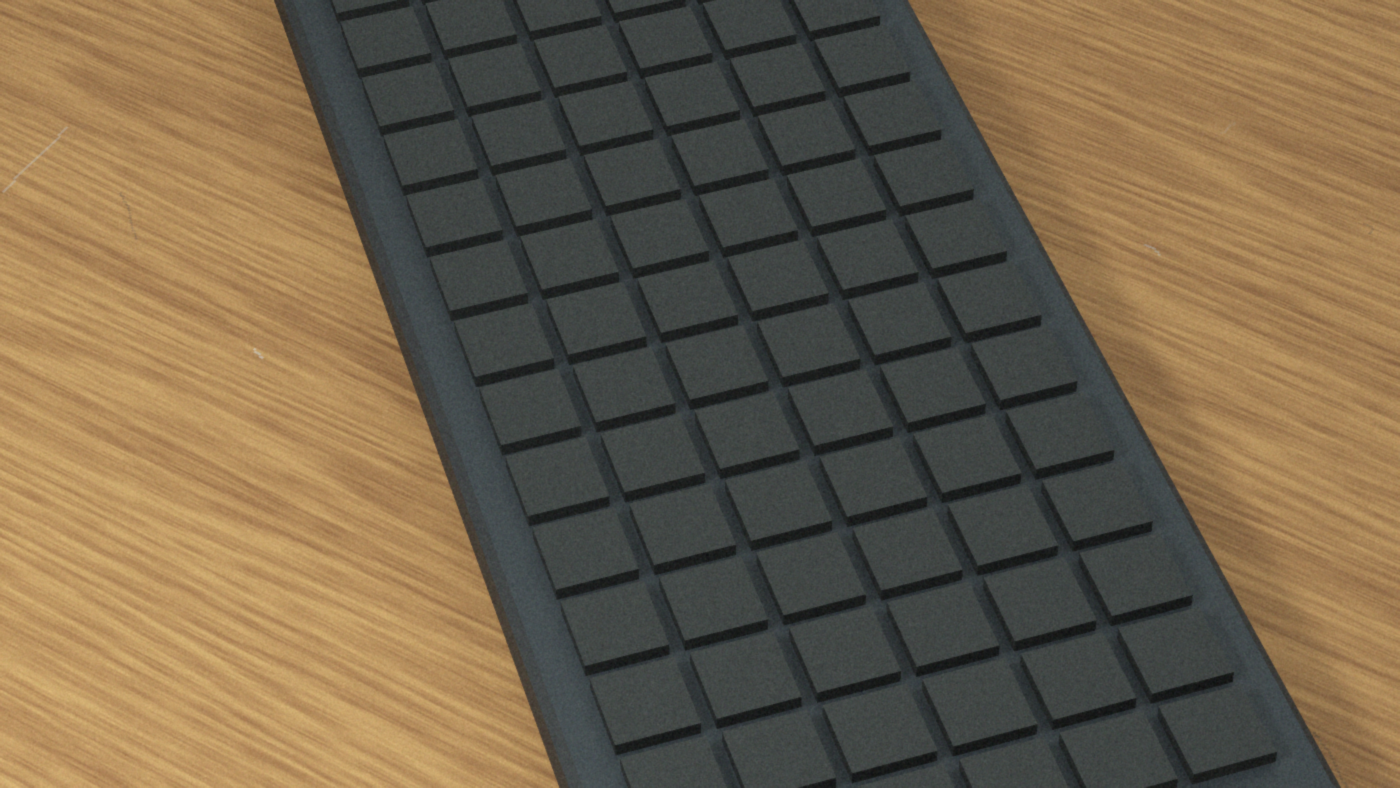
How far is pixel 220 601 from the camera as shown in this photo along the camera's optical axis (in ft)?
2.230

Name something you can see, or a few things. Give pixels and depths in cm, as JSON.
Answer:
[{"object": "keyboard", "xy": [776, 407], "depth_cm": 68.9}]

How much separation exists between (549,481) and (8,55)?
190 mm

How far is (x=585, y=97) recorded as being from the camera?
0.751m

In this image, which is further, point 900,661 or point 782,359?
point 782,359

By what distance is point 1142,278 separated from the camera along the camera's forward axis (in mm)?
736

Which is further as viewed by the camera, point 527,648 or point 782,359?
point 782,359

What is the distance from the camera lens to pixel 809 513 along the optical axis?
670 millimetres

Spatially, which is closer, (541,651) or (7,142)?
(541,651)

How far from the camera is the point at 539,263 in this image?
2.352 feet

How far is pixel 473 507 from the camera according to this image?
0.678 m

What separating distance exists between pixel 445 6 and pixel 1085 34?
5.57 inches

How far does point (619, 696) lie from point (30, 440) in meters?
0.144

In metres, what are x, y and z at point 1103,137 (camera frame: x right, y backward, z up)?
(0.087, -0.765, 0.055)

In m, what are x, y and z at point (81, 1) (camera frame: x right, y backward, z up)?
(-0.139, -0.800, 0.088)

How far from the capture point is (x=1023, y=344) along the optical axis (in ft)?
2.296

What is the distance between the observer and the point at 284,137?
76.8 centimetres

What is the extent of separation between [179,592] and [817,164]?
0.161 m
